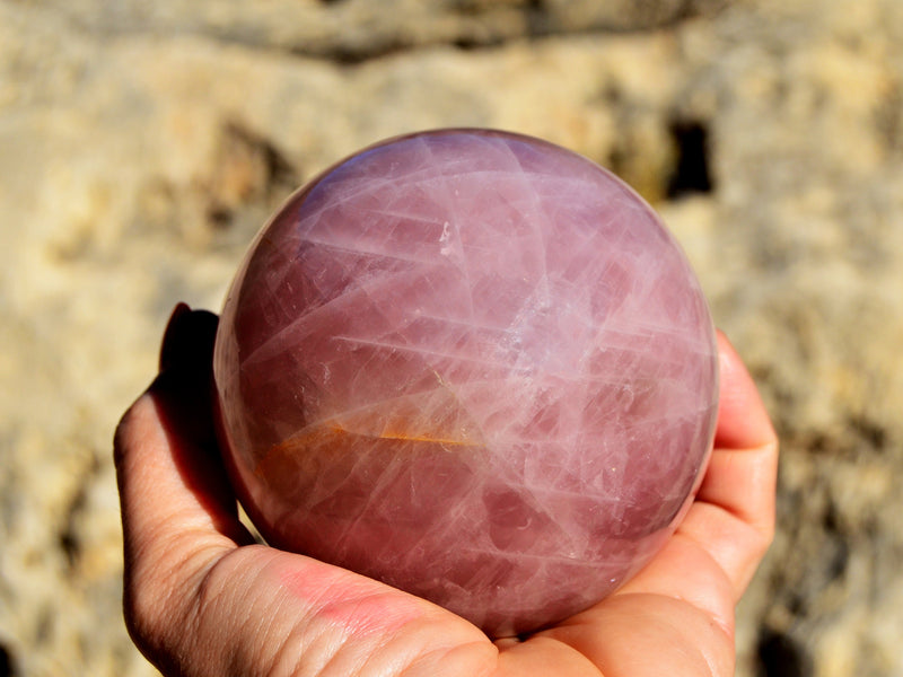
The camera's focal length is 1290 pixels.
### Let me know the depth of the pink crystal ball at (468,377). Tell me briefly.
Close to 23.2 cm.

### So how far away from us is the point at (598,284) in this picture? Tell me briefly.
24.0 cm or so.

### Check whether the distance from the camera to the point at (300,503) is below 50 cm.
yes

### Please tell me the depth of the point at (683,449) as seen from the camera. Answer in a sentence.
It's about 24.8 cm away.

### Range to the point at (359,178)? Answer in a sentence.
I'd estimate 25.4 cm.

